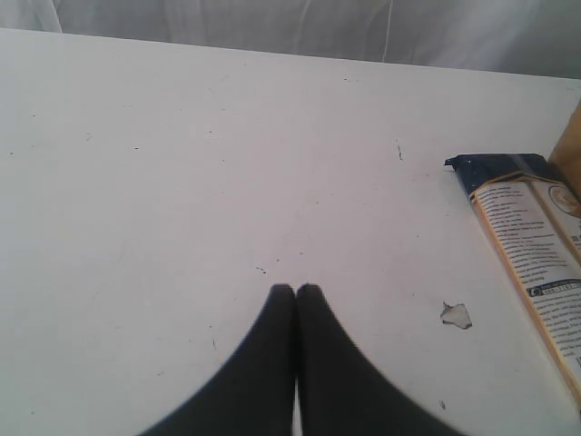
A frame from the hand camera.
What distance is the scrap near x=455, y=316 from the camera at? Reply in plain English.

Depth: 12.2 in.

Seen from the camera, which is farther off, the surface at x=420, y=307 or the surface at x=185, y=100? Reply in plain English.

The surface at x=185, y=100 is the farther one.

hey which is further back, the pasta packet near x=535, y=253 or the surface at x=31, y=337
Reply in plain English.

It's the pasta packet near x=535, y=253.

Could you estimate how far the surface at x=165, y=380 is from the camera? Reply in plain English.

10.1 in, roughly.

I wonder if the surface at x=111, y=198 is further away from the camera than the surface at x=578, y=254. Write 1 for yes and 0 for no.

1

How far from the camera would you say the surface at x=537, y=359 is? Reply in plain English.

11.3 in or so.

